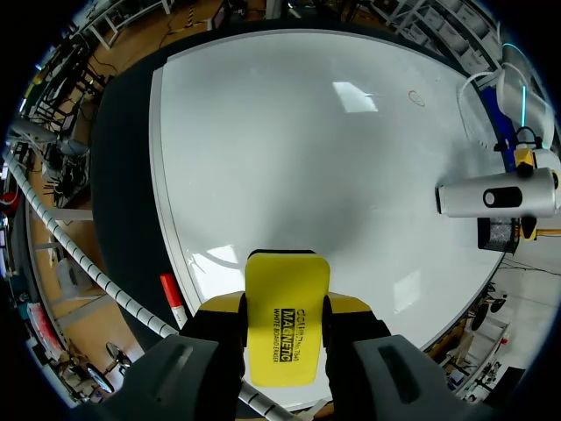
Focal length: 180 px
> Tell me the distance from the camera to the yellow eraser @ (287, 320).
1. 93 mm 2. 51 mm
1.
> Using depth, how far is the yellow eraser @ (287, 320) from pixel (211, 96)?
1. 228 mm 2. 463 mm
1.
> I want to know how far pixel (420, 251) is from the camera.
1. 84 mm 2. 191 mm 3. 126 mm 4. 55 mm
2.
> How far is it from pixel (332, 262) over to pixel (420, 251)?
1. 840 mm 2. 129 mm 3. 241 mm 4. 450 mm
2.
> How far would I have to move to get from pixel (213, 101) to pixel (397, 282) in a straight line?
1. 307 mm 2. 167 mm 3. 564 mm
1.
> How far does the camera sit from pixel (397, 282)?
1. 186 mm 2. 304 mm 3. 809 mm 4. 496 mm
1.
> Measure pixel (269, 74) to pixel (182, 276), straight line.
1. 250 mm 2. 170 mm
1.
> how far away is pixel (211, 96) from the camera in this shot
1. 305 mm 2. 548 mm 3. 985 mm 4. 170 mm
4.
